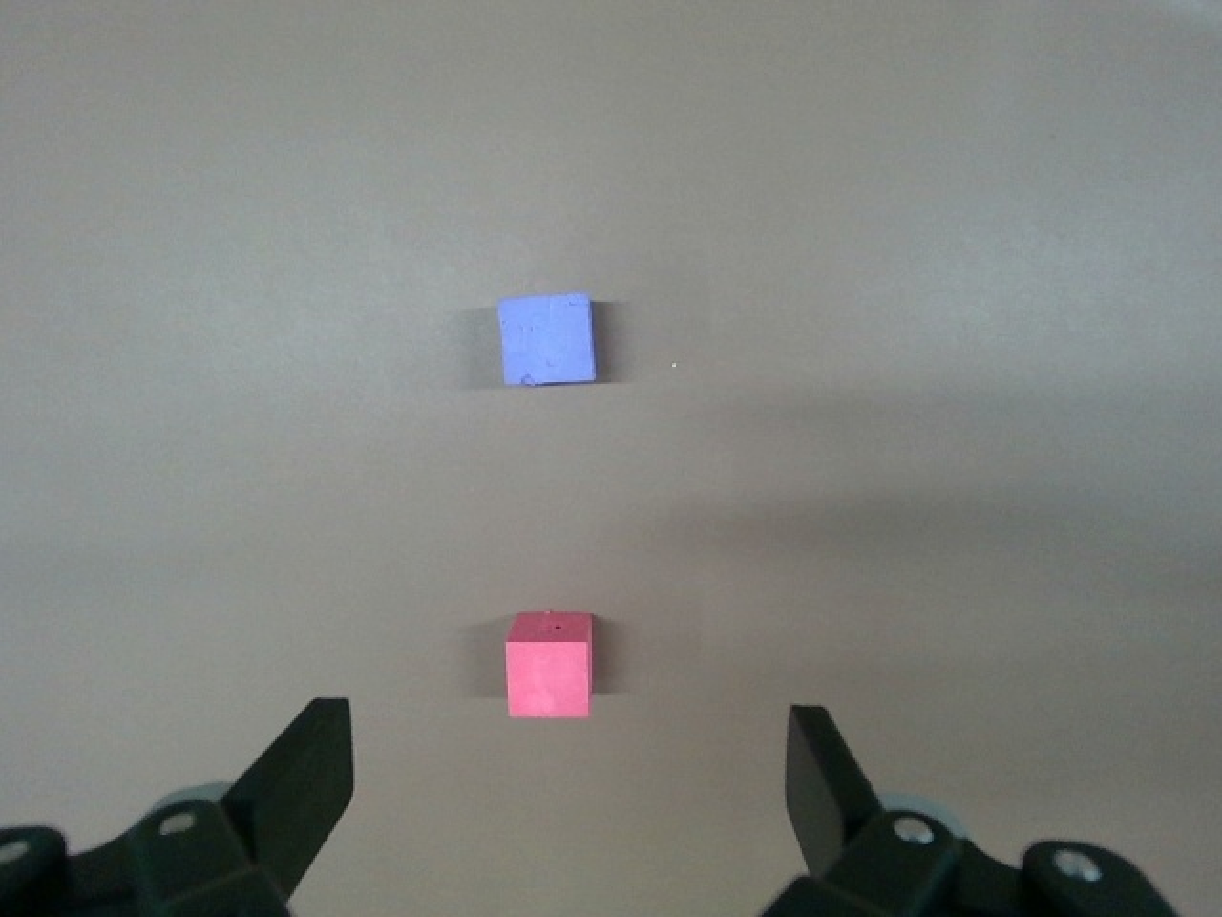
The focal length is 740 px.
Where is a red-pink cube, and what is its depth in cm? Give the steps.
Pixel: (548, 644)
Opposite edges: (548, 612), (548, 717)
Span in the image = 717 - 612 = 105 px
Physical span ≈ 7.9 cm
Depth = focal length × physical span / span in the image = 740 × 7.9 / 105 = 55.7 cm
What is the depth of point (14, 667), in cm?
60.0
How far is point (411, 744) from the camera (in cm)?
61.0
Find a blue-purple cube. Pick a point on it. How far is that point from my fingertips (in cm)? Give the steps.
Where the fingertips would meet: at (570, 746), depth ≈ 16.4 cm
Blue-purple cube: at (545, 329), depth ≈ 50.3 cm
Ahead = object depth - fingertip depth = 50.3 - 16.4 = 33.9 cm
Right of the fingertips ≈ -3.8 cm
Down from the fingertips ≈ -15.5 cm
Straight-line distance = √(ahead² + right² + down²) = √(33.9² + (-3.8)² + (-15.5)²) = 37.5 cm
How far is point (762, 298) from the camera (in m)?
0.555
